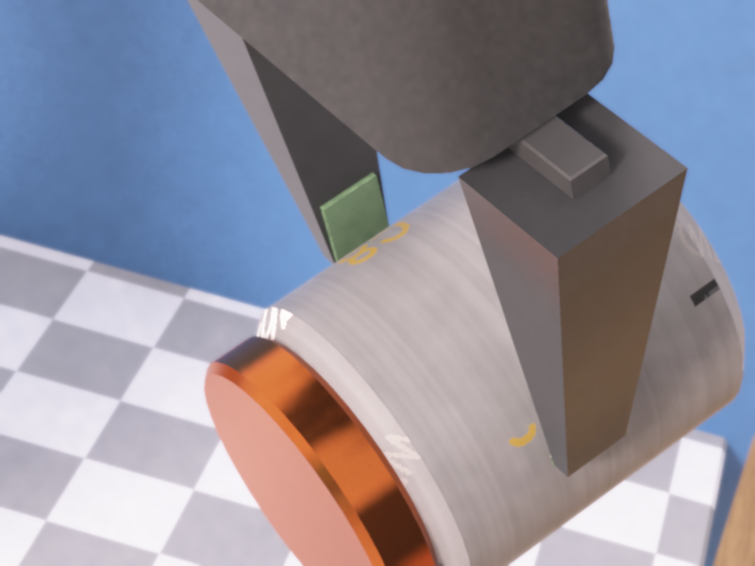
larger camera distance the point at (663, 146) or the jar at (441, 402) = the point at (663, 146)
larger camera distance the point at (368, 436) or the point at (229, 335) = the point at (229, 335)
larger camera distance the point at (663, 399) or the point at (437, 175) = the point at (437, 175)
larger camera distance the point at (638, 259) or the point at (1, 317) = the point at (1, 317)
